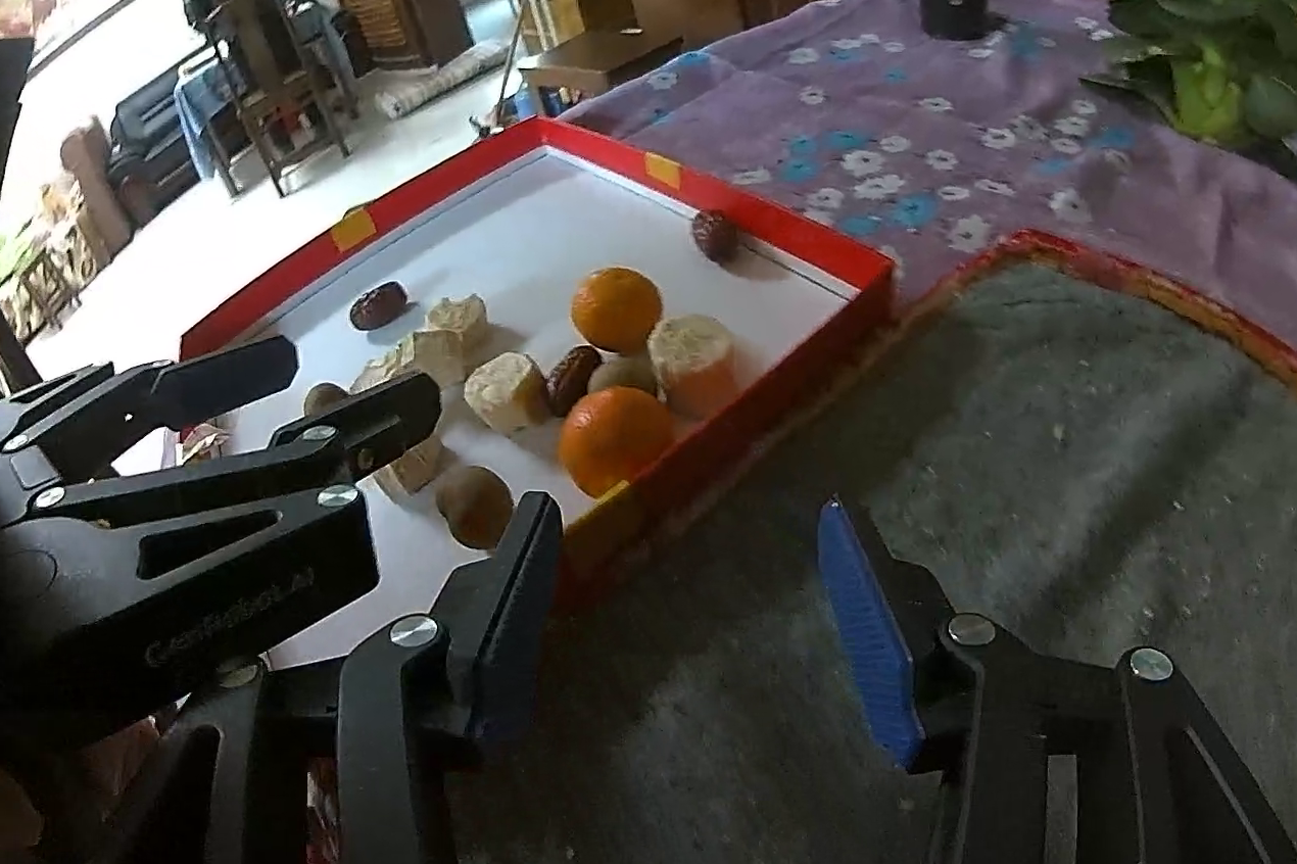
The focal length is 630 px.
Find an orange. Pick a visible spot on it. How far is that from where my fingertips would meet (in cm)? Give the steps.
Where the fingertips would meet: pixel (687, 524), depth ≈ 12.9 cm
Orange: pixel (615, 433), depth ≈ 17.4 cm
Forward = object depth − fingertip depth = 17.4 − 12.9 = 4.5 cm
Right of the fingertips ≈ -2.0 cm
Down from the fingertips ≈ -1.3 cm
Distance = √(forward² + right² + down²) = √(4.5² + (-2.0)² + (-1.3)²) = 5.1 cm
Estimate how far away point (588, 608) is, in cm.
16.6
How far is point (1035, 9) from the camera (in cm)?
46.2
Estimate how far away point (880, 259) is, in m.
0.22
